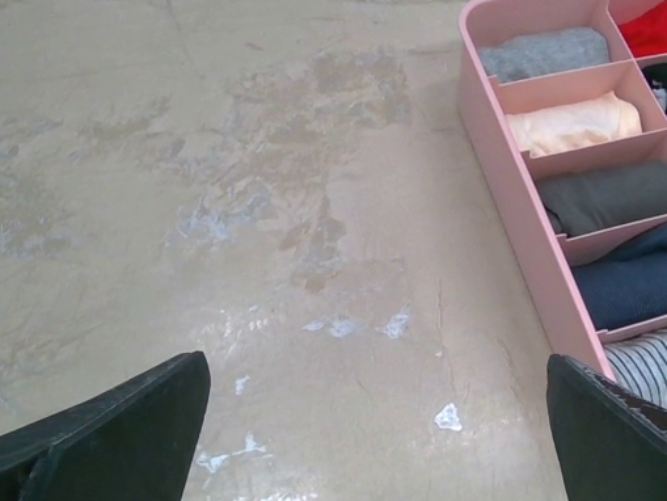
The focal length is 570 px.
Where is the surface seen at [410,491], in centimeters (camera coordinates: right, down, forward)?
(4.7, 14.6, 33.3)

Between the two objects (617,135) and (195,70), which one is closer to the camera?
(617,135)

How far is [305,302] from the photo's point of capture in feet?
1.277

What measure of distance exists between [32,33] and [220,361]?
0.335 m

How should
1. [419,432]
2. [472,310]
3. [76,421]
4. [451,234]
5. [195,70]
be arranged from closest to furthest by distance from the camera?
[76,421] → [419,432] → [472,310] → [451,234] → [195,70]

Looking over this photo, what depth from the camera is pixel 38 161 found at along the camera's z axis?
452mm

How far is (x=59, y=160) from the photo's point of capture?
451 millimetres

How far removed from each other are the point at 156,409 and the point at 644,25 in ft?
1.410

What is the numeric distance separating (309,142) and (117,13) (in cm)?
21.5

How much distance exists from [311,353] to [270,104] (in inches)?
8.12

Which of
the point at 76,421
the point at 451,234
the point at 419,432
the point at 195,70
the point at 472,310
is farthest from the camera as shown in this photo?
the point at 195,70

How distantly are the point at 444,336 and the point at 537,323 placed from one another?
0.065 m

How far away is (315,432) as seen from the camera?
0.353 meters

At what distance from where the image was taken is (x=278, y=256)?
40.5 centimetres

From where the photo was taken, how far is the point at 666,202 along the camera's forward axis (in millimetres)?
342

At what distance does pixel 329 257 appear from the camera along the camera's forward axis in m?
0.402

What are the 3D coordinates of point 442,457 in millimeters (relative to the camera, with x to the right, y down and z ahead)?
(68, 128, 340)

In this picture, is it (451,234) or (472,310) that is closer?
(472,310)

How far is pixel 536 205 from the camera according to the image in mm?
316

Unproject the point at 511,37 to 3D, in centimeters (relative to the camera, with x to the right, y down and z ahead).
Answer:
(13.2, -15.6, 40.7)

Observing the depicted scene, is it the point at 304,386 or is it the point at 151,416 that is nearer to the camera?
the point at 151,416

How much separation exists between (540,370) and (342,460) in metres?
0.141

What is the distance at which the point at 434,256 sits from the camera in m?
0.397
